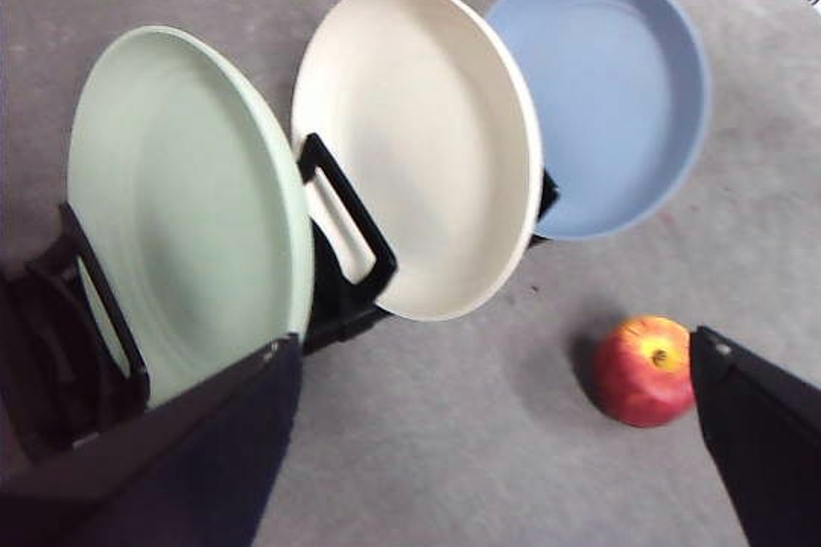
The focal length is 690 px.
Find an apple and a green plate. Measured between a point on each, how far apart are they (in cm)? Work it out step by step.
Apple: pixel (642, 371), depth: about 44.4 cm
Green plate: pixel (186, 186), depth: about 36.9 cm
Offset in the image plane: about 28.4 cm
Depth offset = 44.4 - 36.9 = 7.5 cm
Distance = sqrt(offset in the image plane^2 + depth offset^2) = sqrt(28.4^2 + 7.5^2) = 29.4 cm
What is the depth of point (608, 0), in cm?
49.0
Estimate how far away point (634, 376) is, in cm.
44.4
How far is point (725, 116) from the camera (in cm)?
72.1
